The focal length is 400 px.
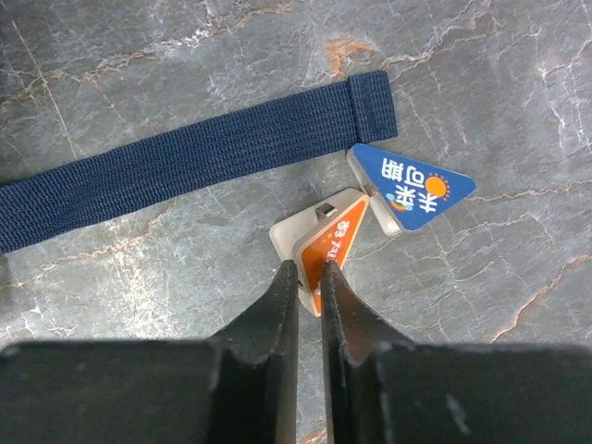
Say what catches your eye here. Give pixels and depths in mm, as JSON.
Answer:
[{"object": "blue triangle", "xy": [415, 185], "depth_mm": 146}, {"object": "strap", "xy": [156, 180], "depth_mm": 147}, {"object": "orange triangle", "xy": [332, 245], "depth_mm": 148}]

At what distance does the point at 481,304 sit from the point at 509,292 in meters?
0.01

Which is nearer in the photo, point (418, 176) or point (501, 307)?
point (418, 176)

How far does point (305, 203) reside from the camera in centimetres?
15.5

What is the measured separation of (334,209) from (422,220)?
1.27 inches

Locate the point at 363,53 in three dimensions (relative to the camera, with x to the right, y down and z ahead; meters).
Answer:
(0.025, -0.063, 0.148)

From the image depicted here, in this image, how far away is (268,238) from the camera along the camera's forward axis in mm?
157

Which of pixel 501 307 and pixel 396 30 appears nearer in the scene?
pixel 396 30

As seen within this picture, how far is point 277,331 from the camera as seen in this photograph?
0.271ft

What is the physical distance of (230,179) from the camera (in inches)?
6.00

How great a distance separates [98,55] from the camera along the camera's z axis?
142 mm

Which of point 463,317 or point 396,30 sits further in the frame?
point 463,317

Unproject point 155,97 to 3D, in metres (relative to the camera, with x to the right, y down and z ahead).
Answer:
(-0.050, -0.045, 0.146)

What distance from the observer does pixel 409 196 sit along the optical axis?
0.473 feet

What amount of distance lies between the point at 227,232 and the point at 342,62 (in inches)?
3.05

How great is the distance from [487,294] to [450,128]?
73 millimetres

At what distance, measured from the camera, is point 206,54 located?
144mm

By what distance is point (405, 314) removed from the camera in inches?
6.55
